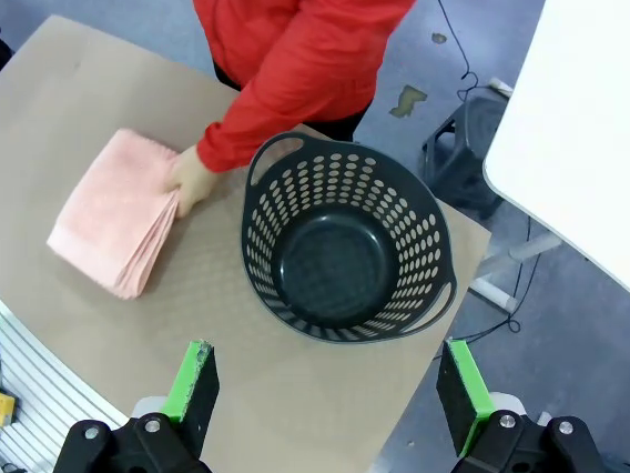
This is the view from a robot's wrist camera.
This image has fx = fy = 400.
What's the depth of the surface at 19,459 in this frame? 65.6 cm
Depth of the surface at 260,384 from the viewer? 60.6 cm
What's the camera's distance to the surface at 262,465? 57.1 cm
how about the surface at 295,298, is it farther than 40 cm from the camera yes
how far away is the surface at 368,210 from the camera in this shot 62.9 cm
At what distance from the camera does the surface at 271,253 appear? 61.6 cm
